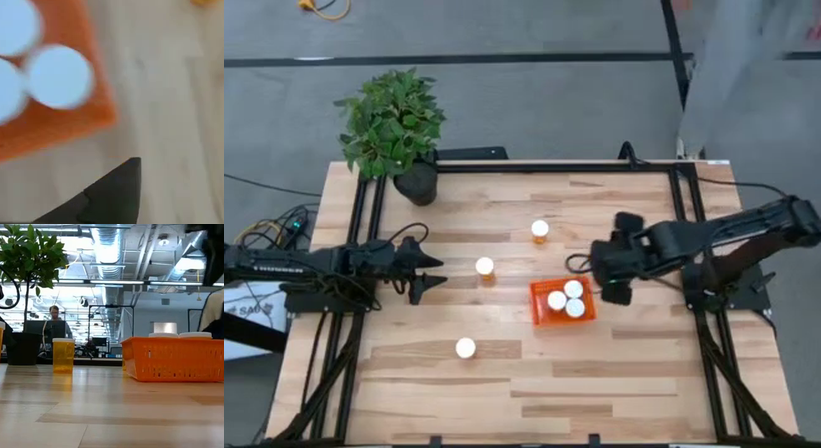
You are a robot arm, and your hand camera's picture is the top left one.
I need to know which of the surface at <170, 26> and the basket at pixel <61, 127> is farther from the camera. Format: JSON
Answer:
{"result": "surface at <170, 26>"}
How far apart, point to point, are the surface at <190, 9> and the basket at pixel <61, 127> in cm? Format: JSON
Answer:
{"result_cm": 18.9}
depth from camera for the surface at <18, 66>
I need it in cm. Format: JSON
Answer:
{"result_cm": 20.6}
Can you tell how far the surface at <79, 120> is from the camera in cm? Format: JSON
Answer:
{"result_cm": 22.3}
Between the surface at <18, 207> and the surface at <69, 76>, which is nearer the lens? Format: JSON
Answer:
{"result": "surface at <69, 76>"}
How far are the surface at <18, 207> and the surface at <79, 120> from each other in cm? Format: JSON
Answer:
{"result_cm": 10.8}
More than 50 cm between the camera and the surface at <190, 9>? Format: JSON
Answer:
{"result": false}
